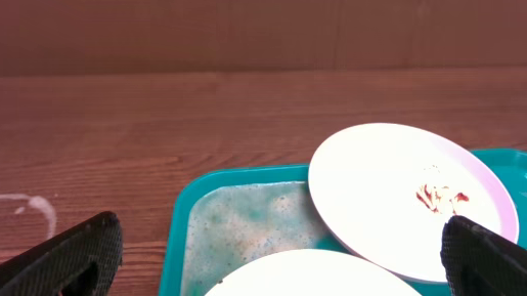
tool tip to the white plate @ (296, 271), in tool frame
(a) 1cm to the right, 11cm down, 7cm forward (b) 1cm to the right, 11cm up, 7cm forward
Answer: (a) 1cm to the right, 11cm down, 7cm forward
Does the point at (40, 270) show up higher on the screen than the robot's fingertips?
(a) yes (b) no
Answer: (b) no
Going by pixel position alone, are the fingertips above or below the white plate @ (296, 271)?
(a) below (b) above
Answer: (b) above
